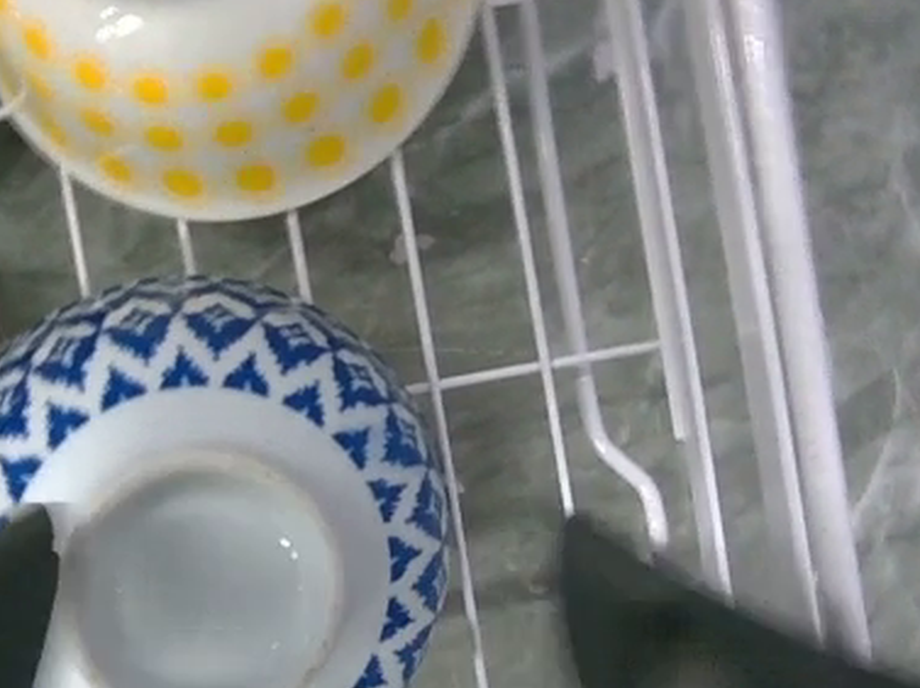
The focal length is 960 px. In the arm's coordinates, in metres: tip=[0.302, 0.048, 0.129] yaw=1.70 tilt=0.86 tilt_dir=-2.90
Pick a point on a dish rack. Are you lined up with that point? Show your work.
Dish rack: pixel (760, 123)
Going straight down, the gripper lands at: (342, 498)
Offset right in the image ≈ 0.061 m
Offset up in the image ≈ 0.056 m
Image right, in the arm's axes = (cos(yaw), sin(yaw)) = (cos(1.70), sin(1.70)) = (-0.129, 0.992)
Image up, in the arm's axes = (-sin(yaw), cos(yaw)) = (-0.992, -0.129)
Move = offset right × image right + offset up × image up = 0.061 × (-0.129, 0.992) + 0.056 × (-0.992, -0.129) = (-0.063, 0.053) m
Goal = tip + move = (0.302, 0.048) + (-0.063, 0.053) = (0.239, 0.101) m
Distance to move = √((-0.063)² + 0.053²) = 0.082 m
Lined up (within 0.02 m)? 0.082 ≥ 0.02, so no
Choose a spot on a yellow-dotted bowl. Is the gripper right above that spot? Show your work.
Yellow-dotted bowl: pixel (223, 13)
Going straight down, the gripper lands at: (342, 498)
Offset right in the image ≈ -0.023 m
Offset up in the image ≈ 0.089 m
Image right, in the arm's axes = (cos(yaw), sin(yaw)) = (cos(1.70), sin(1.70)) = (-0.129, 0.992)
Image up, in the arm's axes = (-sin(yaw), cos(yaw)) = (-0.992, -0.129)
Move = offset right × image right + offset up × image up = -0.023 × (-0.129, 0.992) + 0.089 × (-0.992, -0.129) = (-0.085, -0.034) m
Goal = tip + move = (0.302, 0.048) + (-0.085, -0.034) = (0.217, 0.014) m
Distance to move = √((-0.085)² + (-0.034)²) = 0.092 m
Lined up (within 0.02 m)? 0.092 ≥ 0.02, so no
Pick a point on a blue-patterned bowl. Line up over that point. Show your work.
Blue-patterned bowl: pixel (230, 462)
Going straight down, the gripper lands at: (342, 498)
Offset right in the image ≈ -0.018 m
Offset up in the image ≈ 0.007 m
Image right, in the arm's axes = (cos(yaw), sin(yaw)) = (cos(1.70), sin(1.70)) = (-0.129, 0.992)
Image up, in the arm's axes = (-sin(yaw), cos(yaw)) = (-0.992, -0.129)
Move = offset right × image right + offset up × image up = -0.018 × (-0.129, 0.992) + 0.007 × (-0.992, -0.129) = (-0.005, -0.019) m
Goal = tip + move = (0.302, 0.048) + (-0.005, -0.019) = (0.297, 0.029) m
Distance to move = √((-0.005)² + (-0.019)²) = 0.01965 m
Lined up to begin with (within 0.02 m)? 0.01965 < 0.02, so yes
